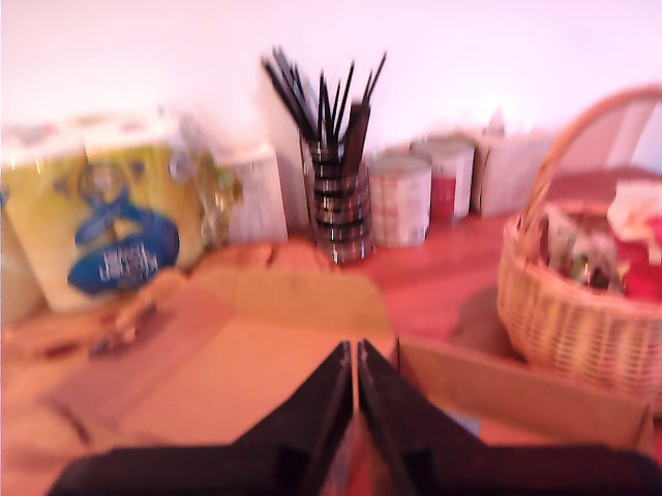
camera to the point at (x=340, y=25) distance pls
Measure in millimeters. 655 mm
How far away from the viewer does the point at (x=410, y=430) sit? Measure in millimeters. 84 mm
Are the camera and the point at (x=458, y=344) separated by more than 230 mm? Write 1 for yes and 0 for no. 1
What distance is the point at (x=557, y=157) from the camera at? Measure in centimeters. 39.8 cm
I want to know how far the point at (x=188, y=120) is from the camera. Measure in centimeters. 66.0 cm
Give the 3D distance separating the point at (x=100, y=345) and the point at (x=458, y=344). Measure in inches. 14.2 in
